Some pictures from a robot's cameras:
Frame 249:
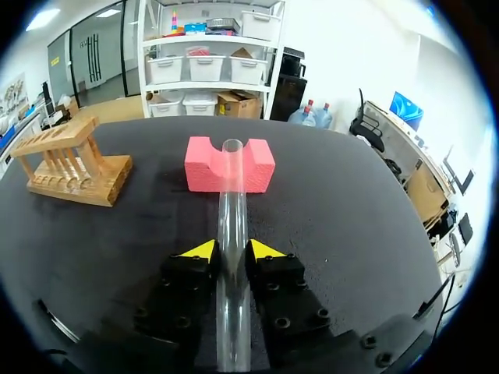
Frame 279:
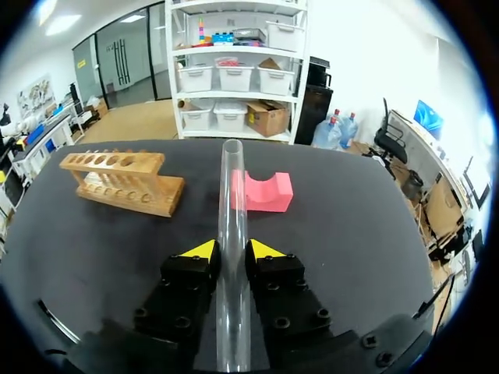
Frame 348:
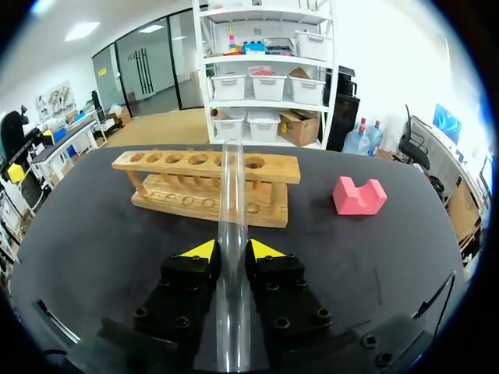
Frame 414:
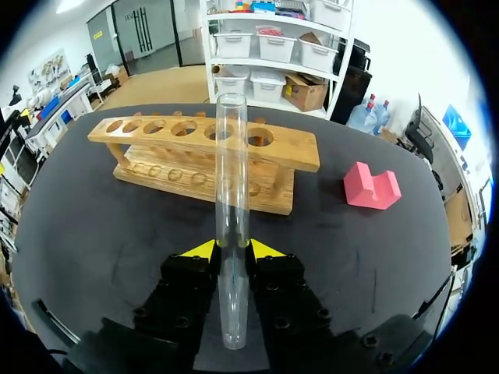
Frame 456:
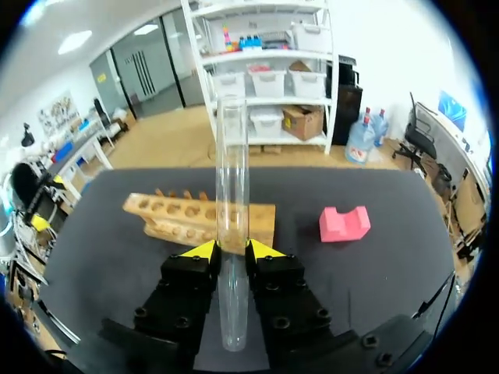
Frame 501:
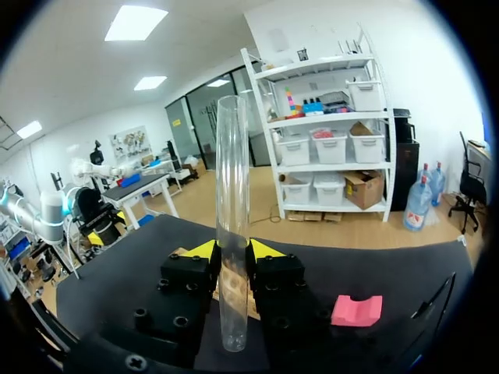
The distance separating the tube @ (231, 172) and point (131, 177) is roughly 2.12m.
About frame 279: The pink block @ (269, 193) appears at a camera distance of 0.22m.
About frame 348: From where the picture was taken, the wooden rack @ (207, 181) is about 0.25m away.
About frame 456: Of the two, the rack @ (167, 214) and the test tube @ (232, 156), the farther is the rack.
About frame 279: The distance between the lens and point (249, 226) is 0.22m.
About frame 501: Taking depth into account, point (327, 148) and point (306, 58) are 0.77m apart.
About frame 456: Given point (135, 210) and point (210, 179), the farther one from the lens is point (210, 179).
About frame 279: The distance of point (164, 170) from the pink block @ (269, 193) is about 0.19m.
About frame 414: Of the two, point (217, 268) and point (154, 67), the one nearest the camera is point (217, 268).
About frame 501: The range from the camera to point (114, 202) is 1.25m.
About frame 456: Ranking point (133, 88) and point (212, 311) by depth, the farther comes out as point (133, 88).
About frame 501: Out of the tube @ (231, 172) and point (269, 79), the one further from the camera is point (269, 79).
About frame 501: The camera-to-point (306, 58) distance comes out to 0.98m.
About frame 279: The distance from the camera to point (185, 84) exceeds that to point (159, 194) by 0.98m.
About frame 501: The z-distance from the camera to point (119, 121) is 3.40m.
